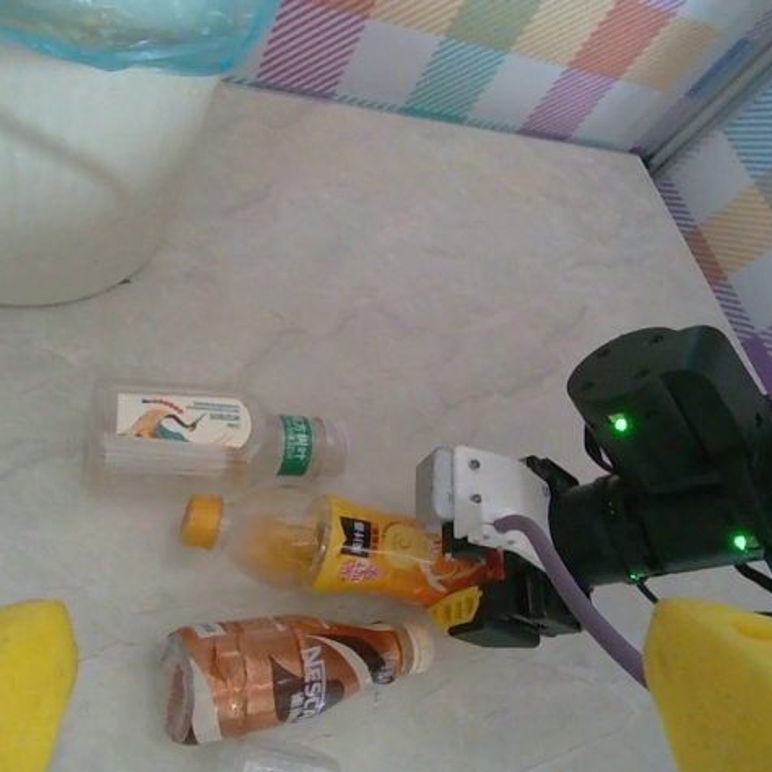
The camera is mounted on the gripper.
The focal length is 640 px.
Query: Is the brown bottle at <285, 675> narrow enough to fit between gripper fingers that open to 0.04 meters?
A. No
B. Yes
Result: A
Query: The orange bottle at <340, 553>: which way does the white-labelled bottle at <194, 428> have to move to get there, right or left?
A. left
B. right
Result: B
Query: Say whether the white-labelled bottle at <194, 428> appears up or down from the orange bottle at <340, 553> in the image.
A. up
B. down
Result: A
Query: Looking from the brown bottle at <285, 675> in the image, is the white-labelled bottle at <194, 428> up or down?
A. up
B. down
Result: A
